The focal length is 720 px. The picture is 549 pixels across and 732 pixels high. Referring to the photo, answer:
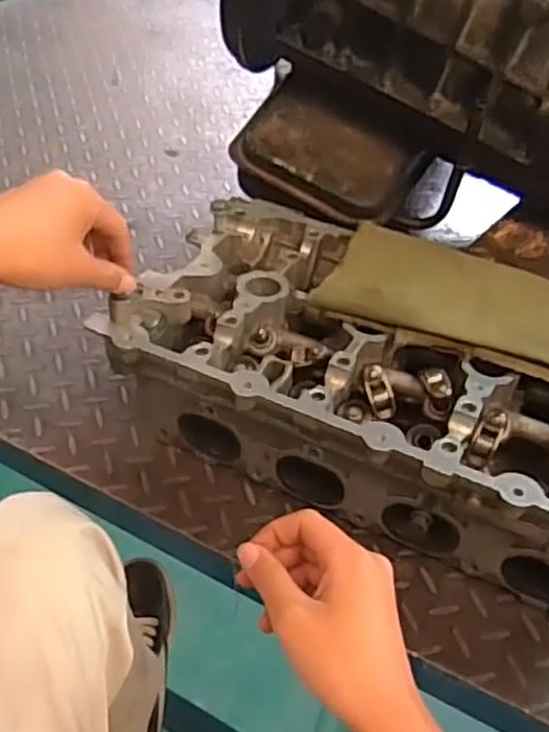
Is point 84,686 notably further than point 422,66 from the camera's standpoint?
No

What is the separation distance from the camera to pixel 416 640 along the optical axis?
50.2 cm

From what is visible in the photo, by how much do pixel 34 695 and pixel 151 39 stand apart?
1.164 metres

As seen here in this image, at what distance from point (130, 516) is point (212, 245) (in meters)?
0.241

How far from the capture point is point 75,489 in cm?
59.9

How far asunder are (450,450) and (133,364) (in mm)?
236

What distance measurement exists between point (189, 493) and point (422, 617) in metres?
0.209

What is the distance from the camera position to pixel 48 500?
507 millimetres

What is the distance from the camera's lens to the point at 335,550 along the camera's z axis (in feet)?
1.211

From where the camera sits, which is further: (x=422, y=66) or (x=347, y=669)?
(x=422, y=66)

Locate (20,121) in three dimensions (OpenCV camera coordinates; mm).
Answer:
(-367, -338, 1062)

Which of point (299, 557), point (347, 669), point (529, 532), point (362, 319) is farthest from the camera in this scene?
point (362, 319)

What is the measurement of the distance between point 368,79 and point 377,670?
26.73 inches

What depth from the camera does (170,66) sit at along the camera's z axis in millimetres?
1229

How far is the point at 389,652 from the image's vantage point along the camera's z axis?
35.1 centimetres

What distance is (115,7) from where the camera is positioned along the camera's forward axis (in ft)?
4.605

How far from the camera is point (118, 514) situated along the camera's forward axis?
0.579 meters

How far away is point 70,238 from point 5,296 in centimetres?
35.1

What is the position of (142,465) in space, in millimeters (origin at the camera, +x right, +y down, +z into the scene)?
(-115, 89, 607)

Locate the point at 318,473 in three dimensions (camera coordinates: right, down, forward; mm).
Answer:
(33, 88, 560)

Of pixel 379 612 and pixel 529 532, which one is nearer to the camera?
pixel 379 612

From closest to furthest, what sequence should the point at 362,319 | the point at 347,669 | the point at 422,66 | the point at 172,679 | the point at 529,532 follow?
the point at 347,669 < the point at 529,532 < the point at 362,319 < the point at 422,66 < the point at 172,679

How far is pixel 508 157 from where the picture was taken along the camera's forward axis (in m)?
0.816
